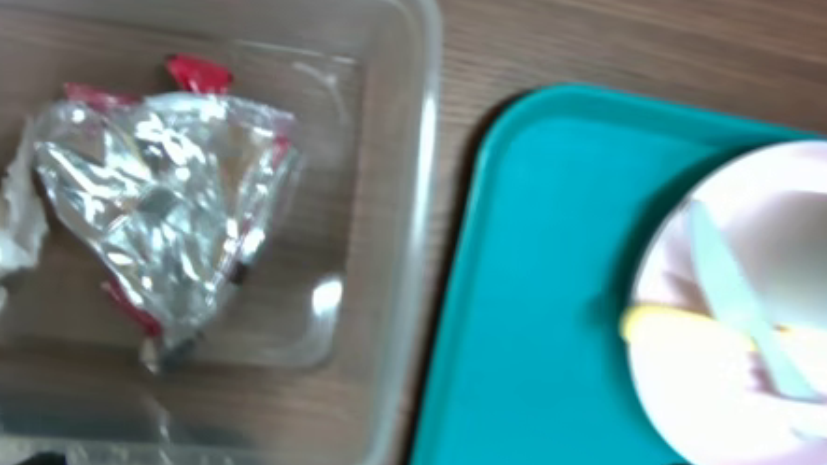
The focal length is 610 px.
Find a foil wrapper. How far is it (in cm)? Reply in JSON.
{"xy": [165, 167], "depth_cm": 23.8}
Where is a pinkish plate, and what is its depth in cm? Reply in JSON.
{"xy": [732, 437], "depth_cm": 34.3}
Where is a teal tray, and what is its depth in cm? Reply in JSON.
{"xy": [542, 454], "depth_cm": 33.8}
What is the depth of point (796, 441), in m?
0.348
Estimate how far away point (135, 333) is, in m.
0.304
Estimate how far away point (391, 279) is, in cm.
22.7
